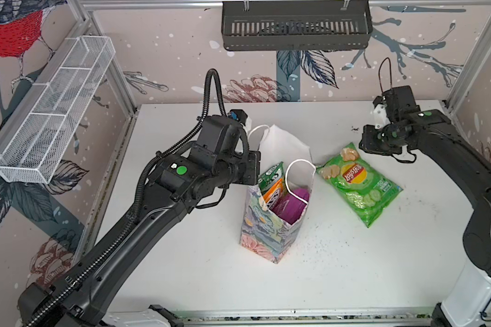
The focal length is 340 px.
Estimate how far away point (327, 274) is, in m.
0.856
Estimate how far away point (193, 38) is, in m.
1.074
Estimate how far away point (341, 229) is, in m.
0.931
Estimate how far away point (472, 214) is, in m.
0.515
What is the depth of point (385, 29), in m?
1.049
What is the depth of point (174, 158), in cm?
52.4
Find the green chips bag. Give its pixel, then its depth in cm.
(355, 179), 96.9 cm
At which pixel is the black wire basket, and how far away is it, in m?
(266, 28), 1.067 m
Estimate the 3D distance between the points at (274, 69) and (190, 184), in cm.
74.9
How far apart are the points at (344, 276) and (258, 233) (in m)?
0.264
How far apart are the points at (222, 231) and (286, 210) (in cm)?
23.6
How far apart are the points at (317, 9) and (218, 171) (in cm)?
60.6
